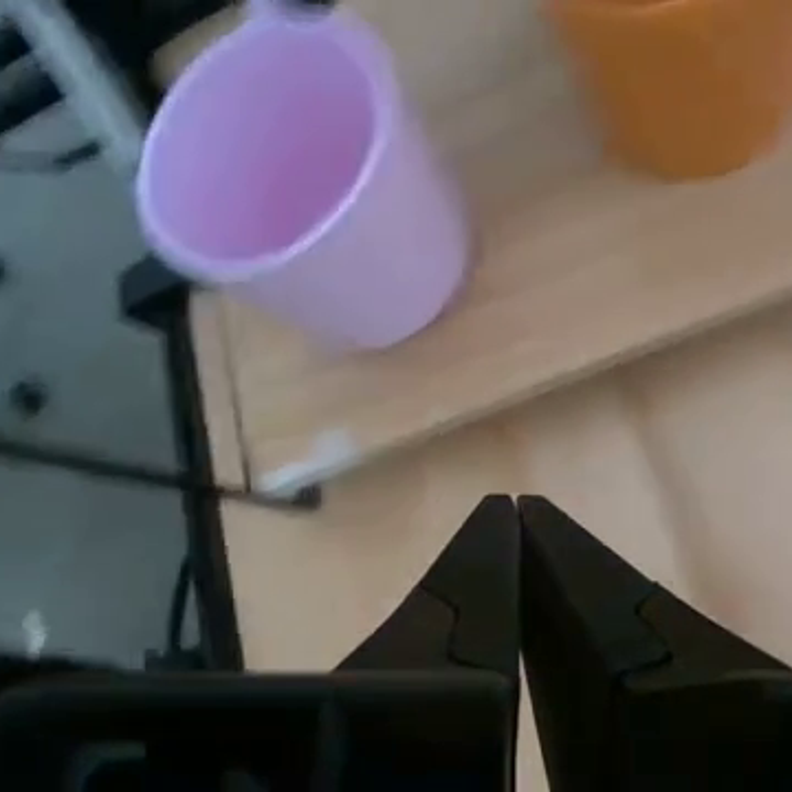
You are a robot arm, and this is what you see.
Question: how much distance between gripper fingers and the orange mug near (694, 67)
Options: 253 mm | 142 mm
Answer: 142 mm

